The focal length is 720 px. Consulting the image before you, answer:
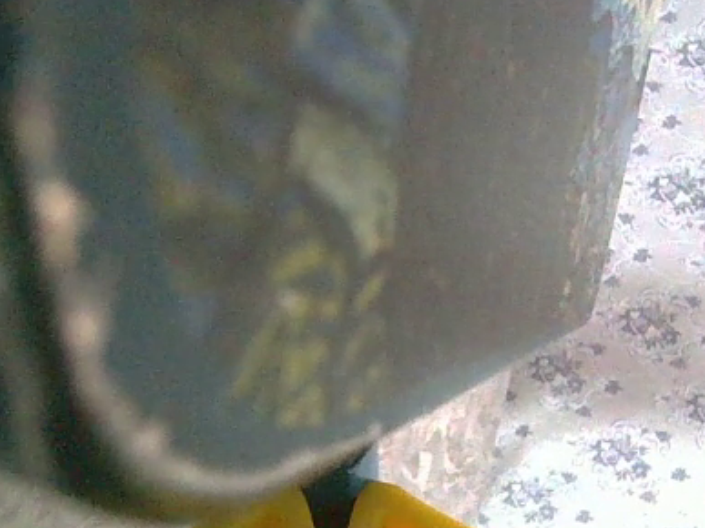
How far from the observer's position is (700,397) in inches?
23.65

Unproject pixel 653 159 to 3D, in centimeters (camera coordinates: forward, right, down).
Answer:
(62.4, 25.8, -9.0)

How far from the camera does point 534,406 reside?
0.648 metres

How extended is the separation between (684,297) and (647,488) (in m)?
0.164

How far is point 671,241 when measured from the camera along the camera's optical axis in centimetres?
61.6

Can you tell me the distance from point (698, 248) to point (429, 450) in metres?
0.356

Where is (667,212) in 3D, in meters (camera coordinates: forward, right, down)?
(0.617, 0.267, -0.044)

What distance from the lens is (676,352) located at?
609 millimetres

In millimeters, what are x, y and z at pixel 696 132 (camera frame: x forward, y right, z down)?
(612, 289, -111)

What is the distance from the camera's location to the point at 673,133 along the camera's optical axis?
24.34 inches

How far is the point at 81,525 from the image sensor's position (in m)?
0.130

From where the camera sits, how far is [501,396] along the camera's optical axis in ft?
1.872

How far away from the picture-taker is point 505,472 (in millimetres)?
655

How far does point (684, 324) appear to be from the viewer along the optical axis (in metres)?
0.608

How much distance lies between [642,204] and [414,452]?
1.246 feet
